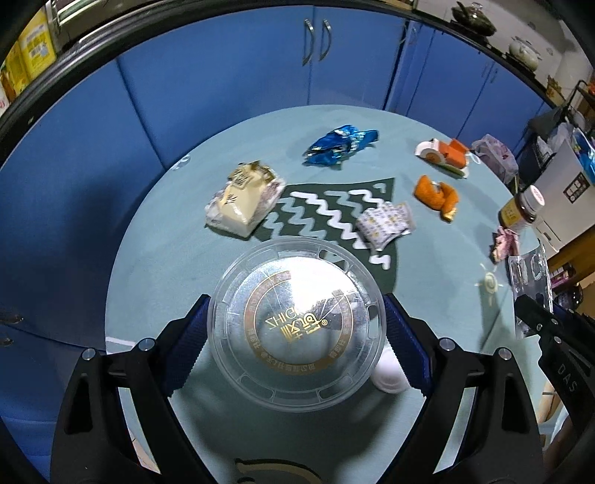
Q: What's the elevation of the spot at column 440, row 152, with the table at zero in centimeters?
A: It's 2.6 centimetres up.
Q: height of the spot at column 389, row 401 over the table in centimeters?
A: It's 0.0 centimetres up.
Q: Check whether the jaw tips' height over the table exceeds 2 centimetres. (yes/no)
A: yes
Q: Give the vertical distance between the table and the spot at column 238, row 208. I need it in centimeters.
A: It's 2.8 centimetres up.
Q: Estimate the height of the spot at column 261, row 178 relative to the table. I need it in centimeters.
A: Its height is 2.1 centimetres.
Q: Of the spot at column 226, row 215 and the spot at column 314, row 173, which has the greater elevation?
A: The spot at column 226, row 215 is higher.
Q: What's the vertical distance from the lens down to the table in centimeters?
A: The camera is at 17.2 centimetres.
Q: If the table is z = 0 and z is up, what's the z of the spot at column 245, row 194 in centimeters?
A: It's 3.0 centimetres up.
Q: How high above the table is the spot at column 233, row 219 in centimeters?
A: Its height is 2.5 centimetres.
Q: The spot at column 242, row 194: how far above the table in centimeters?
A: Its height is 3.0 centimetres.
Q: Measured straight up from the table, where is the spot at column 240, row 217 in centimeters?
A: It's 2.6 centimetres up.
